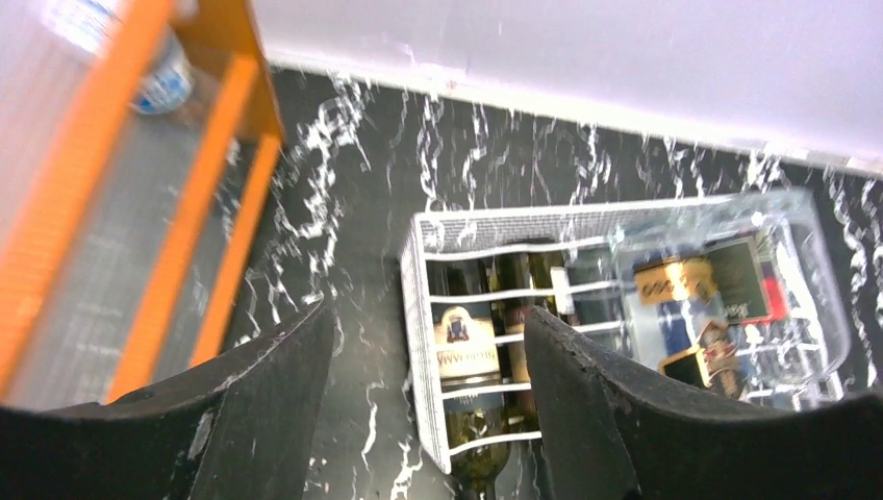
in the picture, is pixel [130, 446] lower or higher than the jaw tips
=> lower
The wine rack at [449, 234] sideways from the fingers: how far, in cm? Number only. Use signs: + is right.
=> +1.7
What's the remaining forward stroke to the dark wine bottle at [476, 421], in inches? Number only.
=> 2.5
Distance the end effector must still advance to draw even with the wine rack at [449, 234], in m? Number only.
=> 0.193
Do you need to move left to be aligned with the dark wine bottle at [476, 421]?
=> no
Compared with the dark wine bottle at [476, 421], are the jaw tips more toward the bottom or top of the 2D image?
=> top
